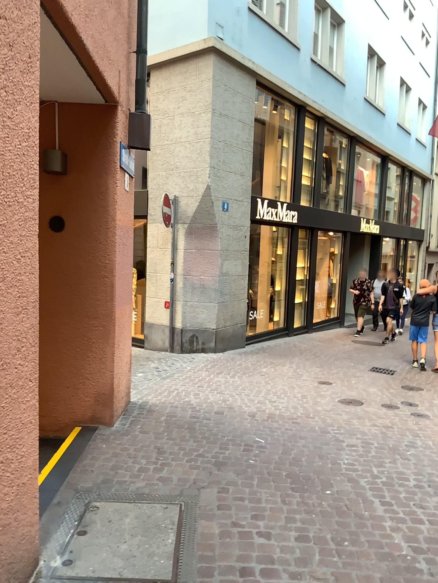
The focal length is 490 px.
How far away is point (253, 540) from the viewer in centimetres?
256

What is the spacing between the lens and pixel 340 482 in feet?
10.9

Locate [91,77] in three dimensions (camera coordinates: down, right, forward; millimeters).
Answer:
(-1397, -852, 3266)

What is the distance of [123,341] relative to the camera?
4738mm

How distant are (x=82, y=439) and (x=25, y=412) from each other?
6.76 ft

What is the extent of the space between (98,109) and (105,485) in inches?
114

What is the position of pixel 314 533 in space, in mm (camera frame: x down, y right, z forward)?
(1353, 527, 2650)

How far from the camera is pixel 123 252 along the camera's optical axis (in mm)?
4562

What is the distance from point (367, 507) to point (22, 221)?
8.40 feet

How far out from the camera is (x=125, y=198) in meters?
4.42

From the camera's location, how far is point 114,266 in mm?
4332

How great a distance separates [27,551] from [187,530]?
84 centimetres

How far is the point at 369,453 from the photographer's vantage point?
3900 mm

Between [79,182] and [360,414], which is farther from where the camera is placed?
[360,414]

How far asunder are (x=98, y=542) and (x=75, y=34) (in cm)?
274

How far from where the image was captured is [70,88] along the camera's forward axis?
3574mm

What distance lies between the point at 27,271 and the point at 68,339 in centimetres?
233

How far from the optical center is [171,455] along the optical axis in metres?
3.64

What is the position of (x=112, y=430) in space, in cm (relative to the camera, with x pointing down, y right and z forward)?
(123, -90, 412)
